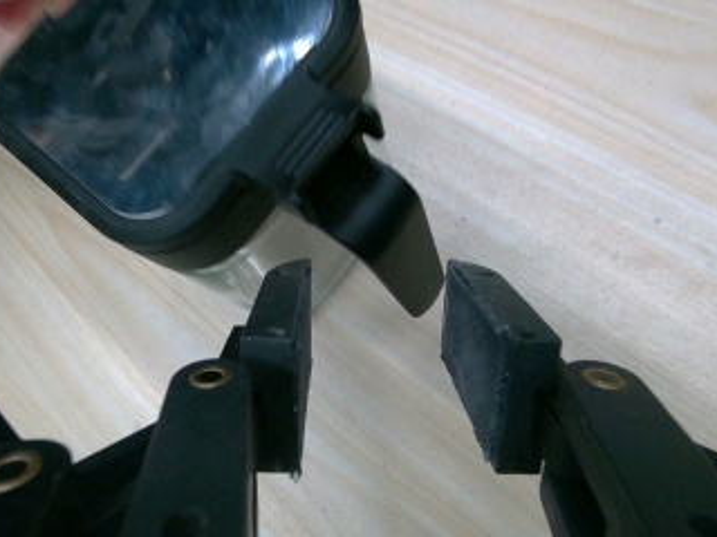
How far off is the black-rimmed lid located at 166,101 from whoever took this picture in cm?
About 9.7 centimetres.

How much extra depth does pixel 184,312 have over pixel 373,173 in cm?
About 8.7 centimetres.

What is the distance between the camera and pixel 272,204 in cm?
About 9.6 centimetres.

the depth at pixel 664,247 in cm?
About 15.7 centimetres.

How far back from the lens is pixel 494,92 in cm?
About 18.4 centimetres.

